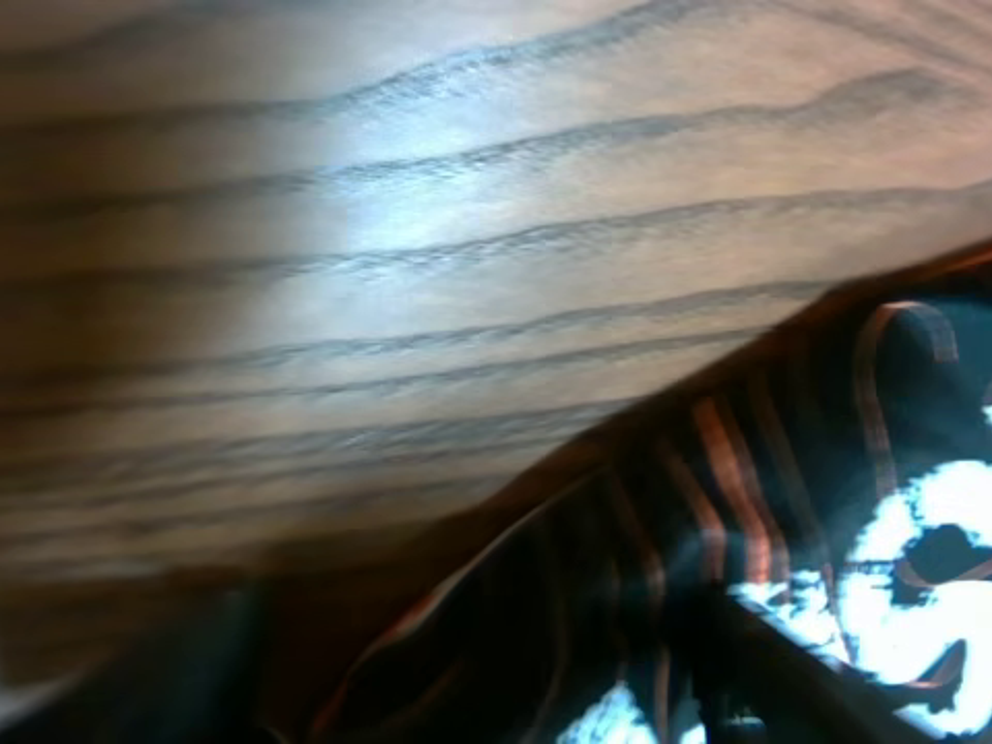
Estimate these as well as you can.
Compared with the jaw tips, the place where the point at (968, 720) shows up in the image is lower.
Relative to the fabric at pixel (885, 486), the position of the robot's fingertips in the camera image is lower.
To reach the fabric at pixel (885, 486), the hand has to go right.
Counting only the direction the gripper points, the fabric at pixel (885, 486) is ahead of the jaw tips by 1.3 cm.
